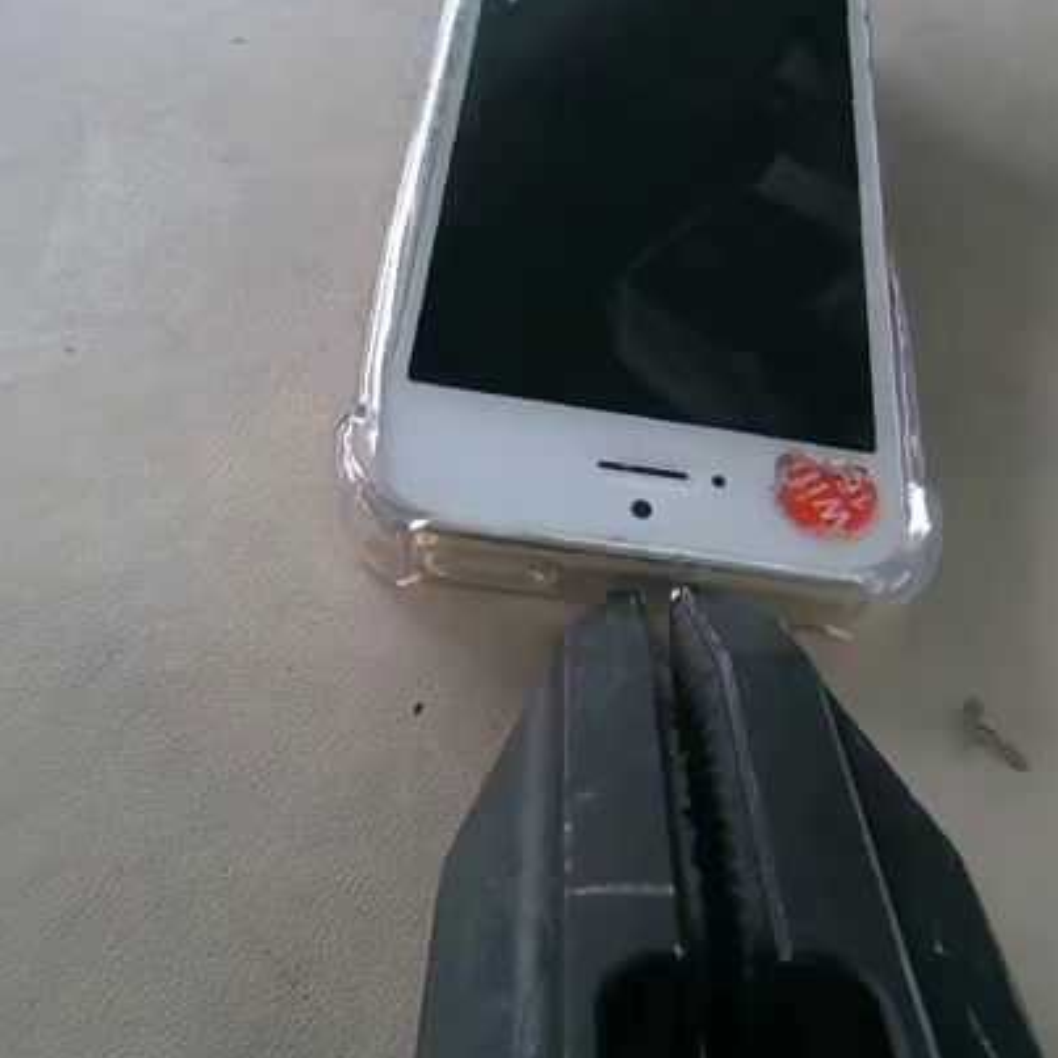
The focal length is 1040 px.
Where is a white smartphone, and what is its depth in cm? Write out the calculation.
Position in the image: (644, 245)
Opposite edges: (376, 284), (899, 284)
Size in the image = 899 - 376 = 523 px
Actual size ≈ 6.2 cm
Depth = focal length · actual size / size in the image = 1040 · 6.2 / 523 = 12.3 cm
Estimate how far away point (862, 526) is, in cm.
10.9
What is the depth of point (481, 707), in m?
0.10
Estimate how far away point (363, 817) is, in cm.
9.4
